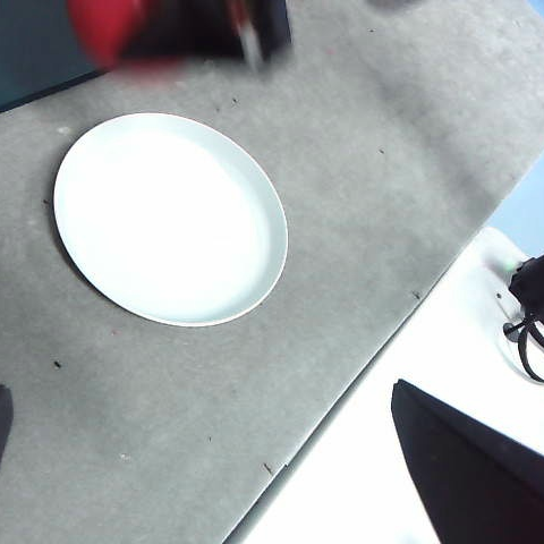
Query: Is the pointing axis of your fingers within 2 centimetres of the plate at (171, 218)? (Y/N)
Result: N
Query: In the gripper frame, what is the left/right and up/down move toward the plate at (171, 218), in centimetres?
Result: left 2.7 centimetres, then down 3.2 centimetres
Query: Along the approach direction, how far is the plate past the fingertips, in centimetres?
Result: approx. 29.5 centimetres
